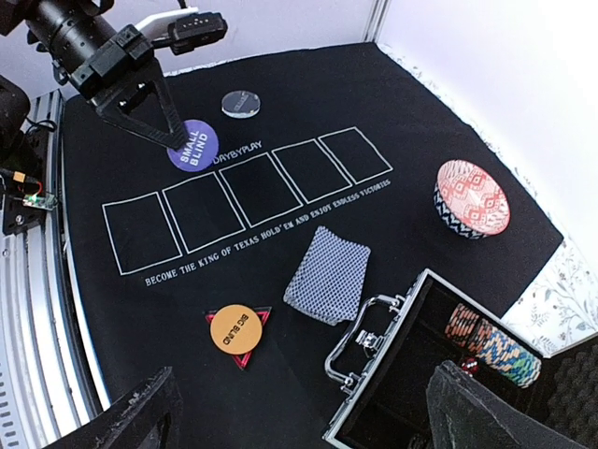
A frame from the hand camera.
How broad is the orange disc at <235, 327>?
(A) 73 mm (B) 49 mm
(B)
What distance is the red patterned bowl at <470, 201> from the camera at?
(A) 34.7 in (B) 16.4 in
(B)
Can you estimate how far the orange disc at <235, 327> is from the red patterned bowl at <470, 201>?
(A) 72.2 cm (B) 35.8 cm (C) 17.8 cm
(B)
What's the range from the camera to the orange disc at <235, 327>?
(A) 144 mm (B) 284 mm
(B)
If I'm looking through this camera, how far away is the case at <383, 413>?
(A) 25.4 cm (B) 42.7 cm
(A)
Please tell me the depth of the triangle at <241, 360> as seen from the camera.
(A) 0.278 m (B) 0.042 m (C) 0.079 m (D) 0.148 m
(A)
